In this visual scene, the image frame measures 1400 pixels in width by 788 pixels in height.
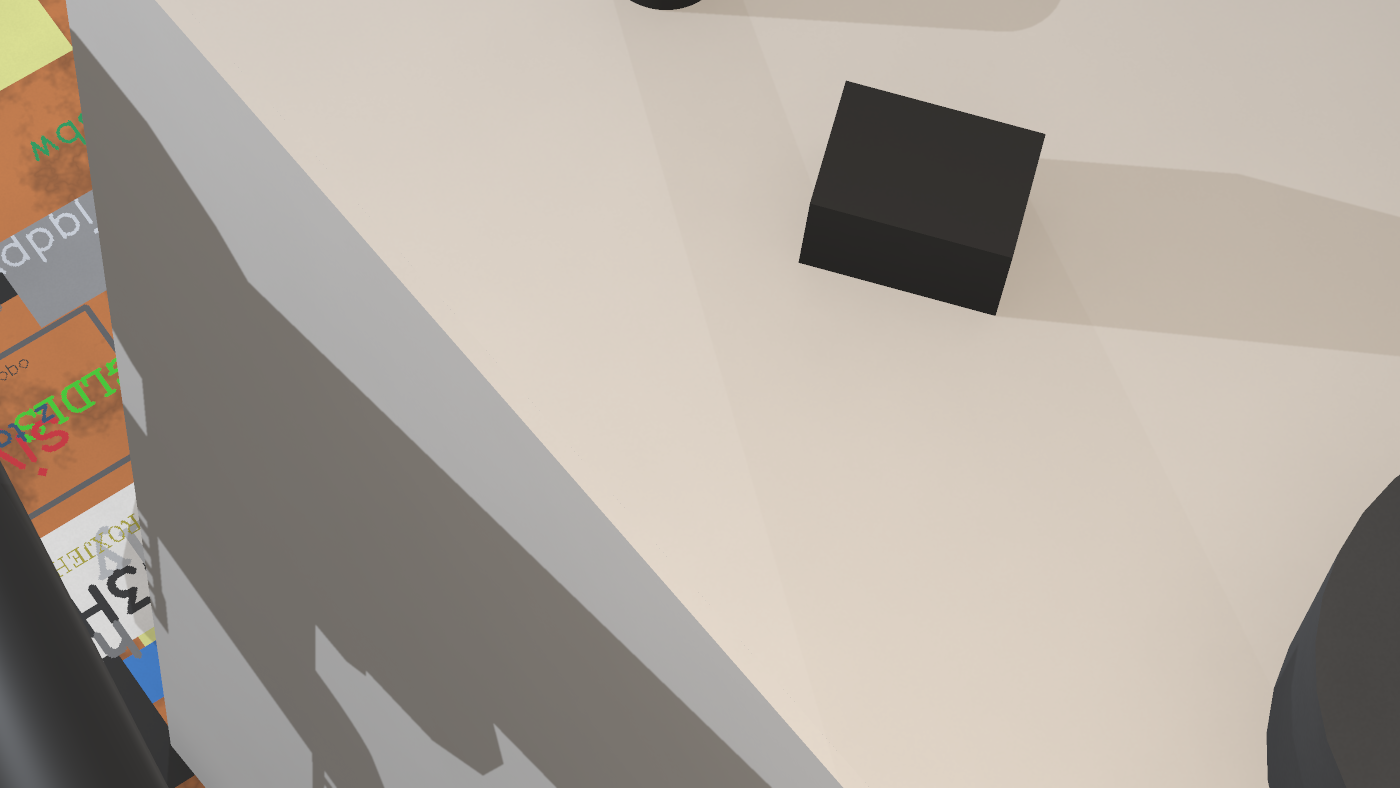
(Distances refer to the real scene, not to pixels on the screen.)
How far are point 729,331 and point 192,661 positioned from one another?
1.451 feet

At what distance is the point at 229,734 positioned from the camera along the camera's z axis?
1.27m

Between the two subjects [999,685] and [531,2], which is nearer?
[999,685]

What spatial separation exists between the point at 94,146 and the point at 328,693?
0.20 meters

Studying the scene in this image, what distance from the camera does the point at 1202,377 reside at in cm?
84.9

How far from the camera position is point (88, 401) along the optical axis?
140.9 centimetres

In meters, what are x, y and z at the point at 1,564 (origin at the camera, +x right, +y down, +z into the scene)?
(-0.134, 0.033, 0.799)

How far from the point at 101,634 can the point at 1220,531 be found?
0.62m

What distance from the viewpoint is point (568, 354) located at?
842 mm

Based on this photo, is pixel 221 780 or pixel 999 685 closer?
pixel 999 685

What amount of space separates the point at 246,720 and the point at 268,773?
0.03m

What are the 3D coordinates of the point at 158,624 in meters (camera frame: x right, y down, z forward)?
(-0.163, 0.069, 1.258)

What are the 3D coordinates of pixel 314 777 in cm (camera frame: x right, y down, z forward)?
(-11.1, 11.1, 120.4)

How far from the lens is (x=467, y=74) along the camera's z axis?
2.847 feet

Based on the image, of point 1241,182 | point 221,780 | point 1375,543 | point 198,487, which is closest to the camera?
point 1375,543

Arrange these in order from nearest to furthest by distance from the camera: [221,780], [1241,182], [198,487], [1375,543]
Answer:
[1375,543], [1241,182], [198,487], [221,780]

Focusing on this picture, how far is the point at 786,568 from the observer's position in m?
0.82

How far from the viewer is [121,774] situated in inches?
29.82

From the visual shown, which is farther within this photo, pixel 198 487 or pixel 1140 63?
pixel 198 487

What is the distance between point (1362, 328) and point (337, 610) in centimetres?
31.3

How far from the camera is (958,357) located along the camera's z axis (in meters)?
0.85

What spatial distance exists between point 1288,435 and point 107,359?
2.148ft

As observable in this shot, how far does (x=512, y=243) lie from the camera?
0.85m
